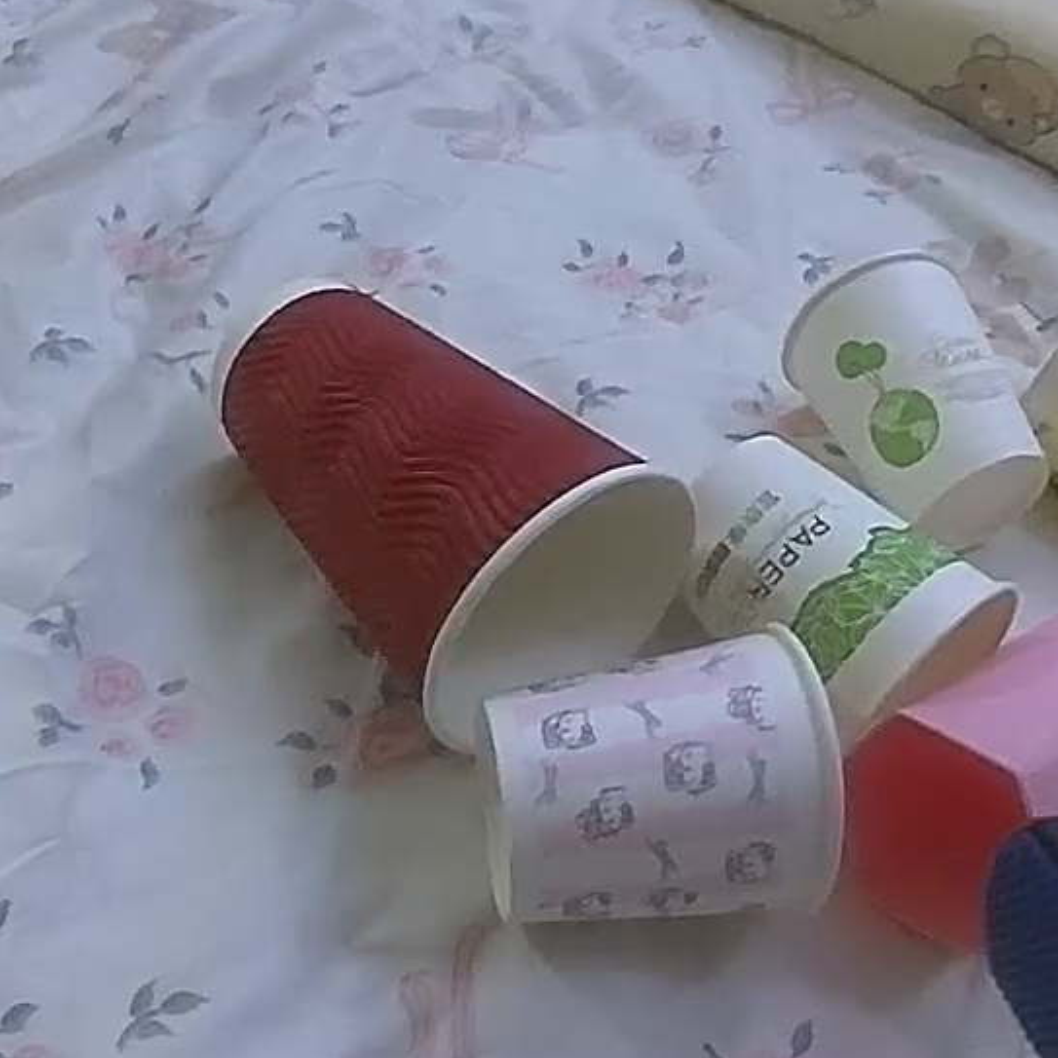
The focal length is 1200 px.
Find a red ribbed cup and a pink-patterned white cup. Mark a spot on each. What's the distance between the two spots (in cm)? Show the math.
Red ribbed cup: at (429, 476), depth ≈ 27.8 cm
Pink-patterned white cup: at (663, 778), depth ≈ 24.1 cm
Offset across the image ≈ 8.0 cm
Depth offset = 27.8 - 24.1 = 3.7 cm
Total distance = √(offset across the image² + depth offset²) = √(8.0² + 3.7²) = 8.8 cm
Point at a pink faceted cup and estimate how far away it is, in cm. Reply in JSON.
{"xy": [1023, 768], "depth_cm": 24.3}
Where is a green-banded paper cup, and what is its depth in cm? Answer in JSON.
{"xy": [829, 564], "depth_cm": 28.9}
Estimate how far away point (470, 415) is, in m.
0.288
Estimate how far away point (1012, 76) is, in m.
0.506
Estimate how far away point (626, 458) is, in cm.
27.6
